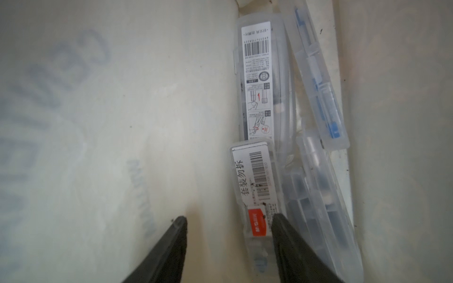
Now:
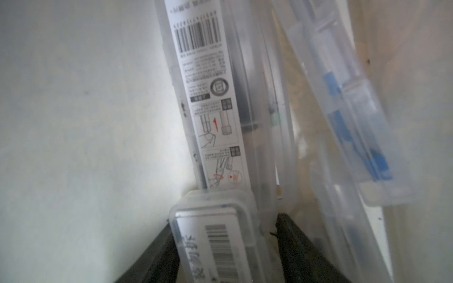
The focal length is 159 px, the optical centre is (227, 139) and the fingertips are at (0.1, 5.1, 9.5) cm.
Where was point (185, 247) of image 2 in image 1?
[236, 168]
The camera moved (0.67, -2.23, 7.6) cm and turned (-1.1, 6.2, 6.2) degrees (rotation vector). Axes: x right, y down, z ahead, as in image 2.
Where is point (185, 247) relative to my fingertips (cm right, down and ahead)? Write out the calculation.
Same point in image 1: (236, 168)
Lens distortion: small
Without the rotation = (236, 168) rotated by (1.1, -6.2, -6.2) degrees = (222, 165)
Parallax in y = 165 - 247 = -82 px
Pixels from centre = 165 - 139 = 26 px
Depth = (focal length * move down - pixels from centre * move ahead) / parallax = (159 * (-2.23) - 26 * 7.6) / (-82) = (-354.57 - 197.6) / (-82) = -552.17 / (-82) = 6.7 cm
Right of the camera ~ -1.8 cm
Down from the camera ~ 4.3 cm
From the fingertips = (right, down, depth) - fingertips = (-1.8, 4.3, 6.7) - (0.1, 5.1, 9.5) = (-1.9, -0.8, -2.8) cm
Between the fingers? no
